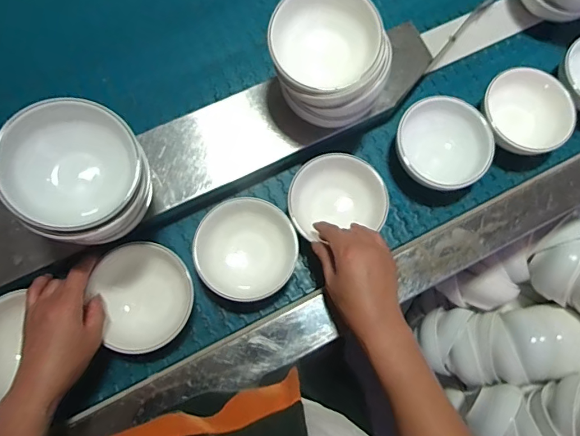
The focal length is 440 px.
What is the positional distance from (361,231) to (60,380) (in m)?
0.326

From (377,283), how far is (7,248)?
0.394 meters

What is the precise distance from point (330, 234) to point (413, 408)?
18.0 centimetres

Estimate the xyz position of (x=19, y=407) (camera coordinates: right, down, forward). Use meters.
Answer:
(-0.233, 0.163, 0.377)

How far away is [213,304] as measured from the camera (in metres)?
0.512

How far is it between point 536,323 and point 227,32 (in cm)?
63.9

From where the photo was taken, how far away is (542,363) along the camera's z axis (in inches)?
26.29

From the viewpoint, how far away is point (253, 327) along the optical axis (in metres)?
0.473

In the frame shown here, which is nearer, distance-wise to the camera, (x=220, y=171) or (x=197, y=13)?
(x=220, y=171)

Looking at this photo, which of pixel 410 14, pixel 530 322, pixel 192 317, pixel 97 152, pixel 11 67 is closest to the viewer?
pixel 97 152

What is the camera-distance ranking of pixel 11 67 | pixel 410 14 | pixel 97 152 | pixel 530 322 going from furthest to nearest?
pixel 530 322
pixel 410 14
pixel 11 67
pixel 97 152

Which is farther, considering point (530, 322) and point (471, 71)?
point (530, 322)

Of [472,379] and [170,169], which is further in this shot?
[472,379]

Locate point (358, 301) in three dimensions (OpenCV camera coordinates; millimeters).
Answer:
(64, 79, 414)

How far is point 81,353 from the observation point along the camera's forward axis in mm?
404

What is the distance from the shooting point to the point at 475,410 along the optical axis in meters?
0.678

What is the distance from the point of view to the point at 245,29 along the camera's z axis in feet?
1.964

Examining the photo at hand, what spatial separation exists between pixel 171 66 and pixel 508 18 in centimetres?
48.3

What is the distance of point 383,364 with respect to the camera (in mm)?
398

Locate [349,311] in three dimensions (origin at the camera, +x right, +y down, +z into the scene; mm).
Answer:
(56, 89, 416)

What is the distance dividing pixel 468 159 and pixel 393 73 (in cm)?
14.4

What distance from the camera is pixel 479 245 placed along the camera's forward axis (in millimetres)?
506

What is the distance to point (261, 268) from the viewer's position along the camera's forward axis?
51.3 centimetres
